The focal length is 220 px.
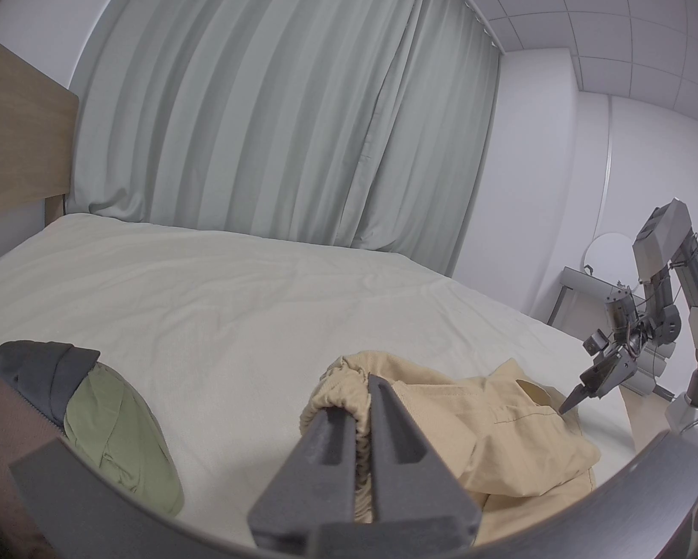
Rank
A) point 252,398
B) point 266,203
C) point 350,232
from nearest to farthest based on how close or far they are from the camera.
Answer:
point 252,398 → point 266,203 → point 350,232

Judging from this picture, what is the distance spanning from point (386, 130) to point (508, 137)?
1.497 metres

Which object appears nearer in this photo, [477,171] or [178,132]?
[178,132]

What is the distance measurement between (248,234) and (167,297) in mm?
747

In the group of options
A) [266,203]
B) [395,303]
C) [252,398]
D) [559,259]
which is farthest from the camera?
[559,259]

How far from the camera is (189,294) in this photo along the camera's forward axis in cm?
38.9

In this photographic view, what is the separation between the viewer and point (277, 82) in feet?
2.529

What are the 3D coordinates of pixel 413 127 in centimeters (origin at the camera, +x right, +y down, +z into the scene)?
(42.7, -100.8, 124.6)

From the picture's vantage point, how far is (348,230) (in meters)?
1.338

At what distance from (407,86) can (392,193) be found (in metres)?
0.734

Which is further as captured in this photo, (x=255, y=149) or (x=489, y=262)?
(x=489, y=262)

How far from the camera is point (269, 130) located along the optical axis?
865 mm

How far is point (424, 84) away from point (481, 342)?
1598mm

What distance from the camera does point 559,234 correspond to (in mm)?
1640

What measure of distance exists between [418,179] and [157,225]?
1548 millimetres

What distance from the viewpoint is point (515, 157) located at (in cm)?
158.9

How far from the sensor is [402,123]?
1.192 metres

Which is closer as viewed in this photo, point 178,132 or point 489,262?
point 178,132

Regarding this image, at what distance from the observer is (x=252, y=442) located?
0.184 metres

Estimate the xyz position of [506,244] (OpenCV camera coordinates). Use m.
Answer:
(1.477, -0.312, 1.767)

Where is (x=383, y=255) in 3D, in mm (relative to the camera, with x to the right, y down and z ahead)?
(230, -160, 1458)

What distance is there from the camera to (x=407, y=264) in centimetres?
136.1

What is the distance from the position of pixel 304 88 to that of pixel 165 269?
3.324 feet
